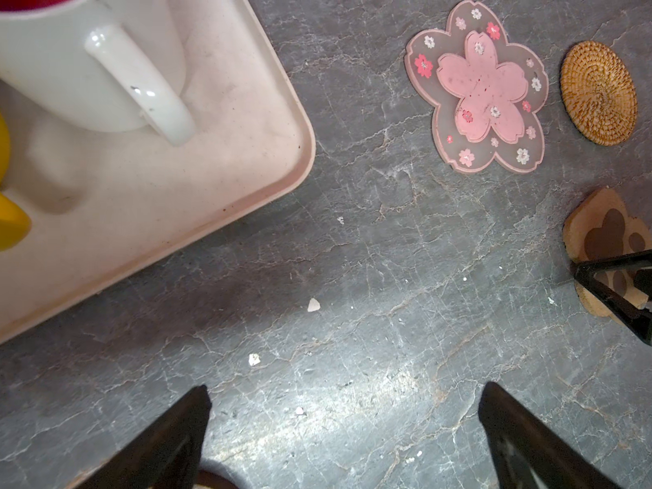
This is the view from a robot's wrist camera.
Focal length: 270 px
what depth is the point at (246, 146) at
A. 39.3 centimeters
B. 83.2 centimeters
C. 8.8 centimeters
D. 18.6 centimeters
D.

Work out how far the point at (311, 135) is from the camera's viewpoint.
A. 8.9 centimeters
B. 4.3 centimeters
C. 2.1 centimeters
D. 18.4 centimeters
D.

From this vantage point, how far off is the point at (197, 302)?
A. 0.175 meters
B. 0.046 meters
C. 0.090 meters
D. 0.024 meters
A.

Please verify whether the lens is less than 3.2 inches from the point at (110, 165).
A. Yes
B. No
B.

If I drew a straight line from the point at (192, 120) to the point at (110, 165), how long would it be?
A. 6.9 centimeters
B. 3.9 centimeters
A.

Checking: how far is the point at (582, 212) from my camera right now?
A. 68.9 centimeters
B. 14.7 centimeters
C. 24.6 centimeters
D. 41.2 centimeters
C.

